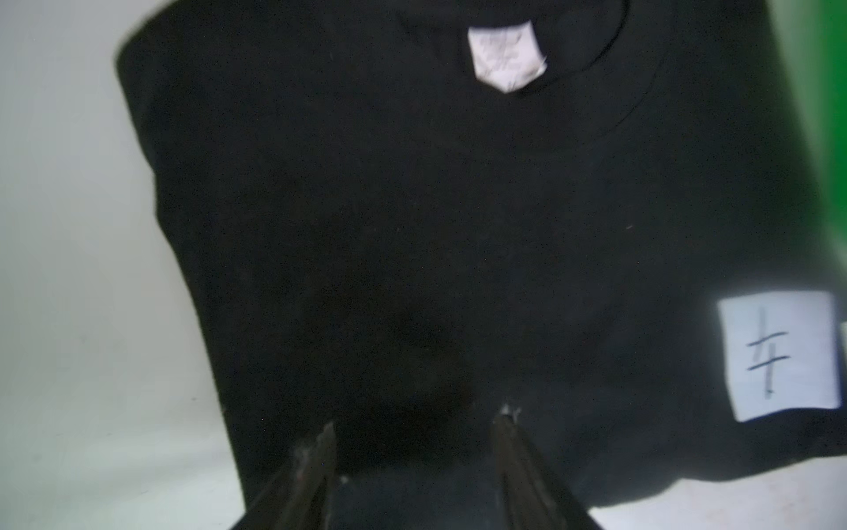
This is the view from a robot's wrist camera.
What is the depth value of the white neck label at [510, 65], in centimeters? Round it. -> The white neck label at [510, 65] sits about 13 centimeters away.
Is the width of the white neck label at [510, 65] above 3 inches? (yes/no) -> No
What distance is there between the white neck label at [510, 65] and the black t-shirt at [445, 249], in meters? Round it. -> Just about 0.08 meters.
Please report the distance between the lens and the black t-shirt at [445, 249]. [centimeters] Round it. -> I'd estimate 11 centimeters.
